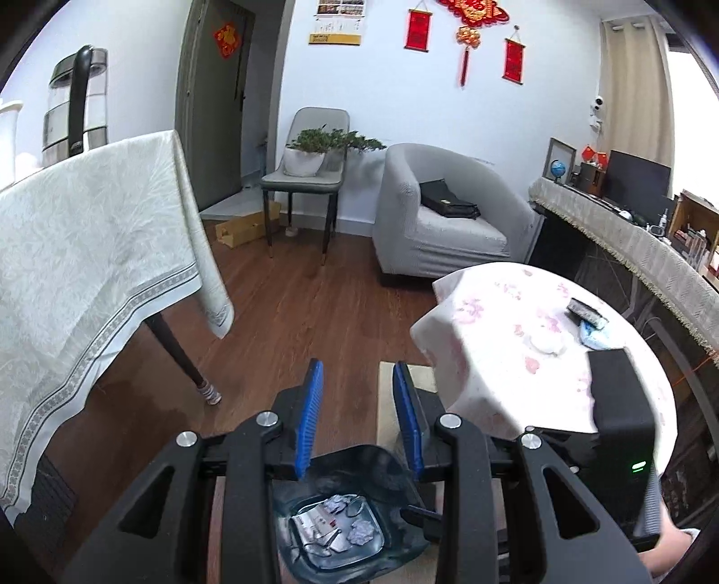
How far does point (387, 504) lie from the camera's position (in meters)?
0.492

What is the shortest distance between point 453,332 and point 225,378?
74.8 cm

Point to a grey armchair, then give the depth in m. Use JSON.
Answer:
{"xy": [450, 216], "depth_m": 1.232}

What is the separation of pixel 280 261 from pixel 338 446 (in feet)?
3.371

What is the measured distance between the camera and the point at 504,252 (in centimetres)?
118.1

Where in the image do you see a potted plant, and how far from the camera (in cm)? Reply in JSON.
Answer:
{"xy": [315, 153], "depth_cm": 123.1}

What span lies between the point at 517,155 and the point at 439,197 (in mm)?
742

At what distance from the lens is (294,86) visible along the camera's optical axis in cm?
129.8

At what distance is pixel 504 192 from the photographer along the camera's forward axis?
1.186 metres

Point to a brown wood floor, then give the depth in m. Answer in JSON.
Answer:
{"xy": [292, 315], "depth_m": 1.085}

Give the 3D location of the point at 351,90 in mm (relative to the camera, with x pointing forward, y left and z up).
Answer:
(1299, 34, 1228)

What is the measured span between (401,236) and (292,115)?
1089 mm

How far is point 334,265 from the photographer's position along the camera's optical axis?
4.753ft

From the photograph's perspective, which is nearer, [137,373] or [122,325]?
[122,325]

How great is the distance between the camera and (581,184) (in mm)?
1275

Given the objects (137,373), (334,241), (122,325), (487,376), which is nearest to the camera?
(487,376)

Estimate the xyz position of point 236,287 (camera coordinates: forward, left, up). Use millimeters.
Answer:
(1188, 553, 45)

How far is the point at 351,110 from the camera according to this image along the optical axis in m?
1.375

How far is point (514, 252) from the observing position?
118.4 cm

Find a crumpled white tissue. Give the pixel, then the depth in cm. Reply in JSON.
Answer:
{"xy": [546, 344], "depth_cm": 30.2}

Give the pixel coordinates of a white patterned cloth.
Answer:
[90,252]

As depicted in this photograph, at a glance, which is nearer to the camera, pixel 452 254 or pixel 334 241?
pixel 452 254
